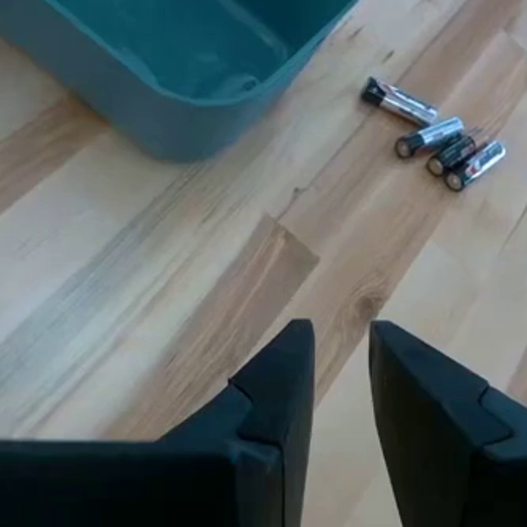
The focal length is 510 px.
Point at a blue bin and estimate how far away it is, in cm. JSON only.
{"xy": [181, 46], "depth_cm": 29.3}
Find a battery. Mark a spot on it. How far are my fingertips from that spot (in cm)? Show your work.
Where the fingertips would meet: pixel (343, 351), depth ≈ 11.0 cm
Battery: pixel (380, 94), depth ≈ 32.3 cm
Forward = object depth - fingertip depth = 32.3 - 11.0 = 21.3 cm
Right of the fingertips ≈ 4.3 cm
Down from the fingertips ≈ -12.4 cm
Straight-line distance = √(forward² + right² + down²) = √(21.3² + 4.3² + (-12.4)²) = 25.0 cm
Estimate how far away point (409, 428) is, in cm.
7.9
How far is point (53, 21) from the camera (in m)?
0.206
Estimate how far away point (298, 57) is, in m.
0.227
